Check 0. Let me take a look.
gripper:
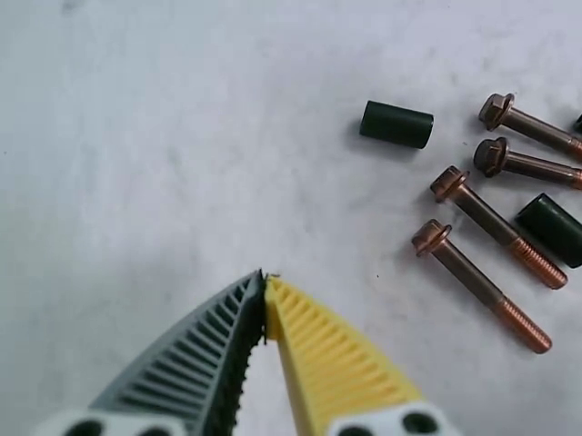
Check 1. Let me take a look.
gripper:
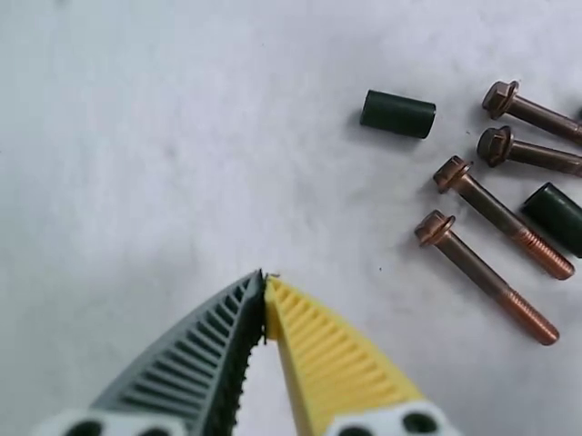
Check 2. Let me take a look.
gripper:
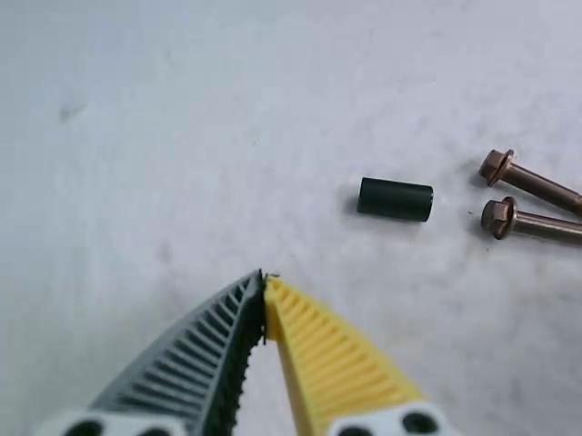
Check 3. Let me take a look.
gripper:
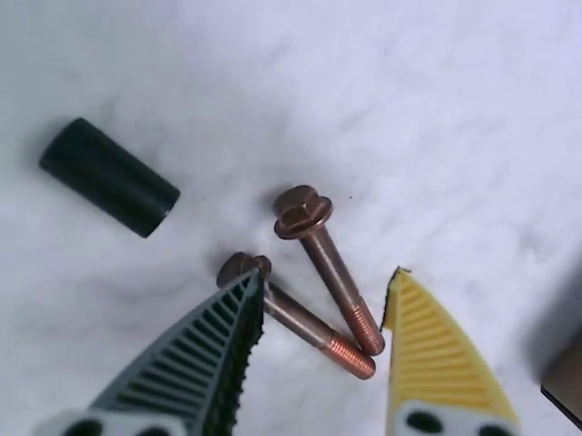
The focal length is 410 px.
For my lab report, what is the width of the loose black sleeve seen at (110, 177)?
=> 1.7 centimeters
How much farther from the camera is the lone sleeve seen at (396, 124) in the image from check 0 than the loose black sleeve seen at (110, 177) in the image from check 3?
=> 8.2 centimeters
